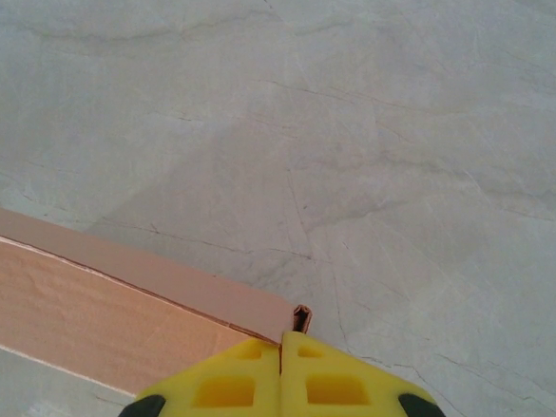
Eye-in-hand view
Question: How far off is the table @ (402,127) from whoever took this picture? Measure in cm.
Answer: 24.7cm

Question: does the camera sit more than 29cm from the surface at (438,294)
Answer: No

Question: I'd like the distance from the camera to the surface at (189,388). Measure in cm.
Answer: 6.6cm

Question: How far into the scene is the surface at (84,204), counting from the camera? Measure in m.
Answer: 0.241m

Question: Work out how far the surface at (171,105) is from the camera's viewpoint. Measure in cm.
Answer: 26.0cm

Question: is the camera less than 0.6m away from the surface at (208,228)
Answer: Yes

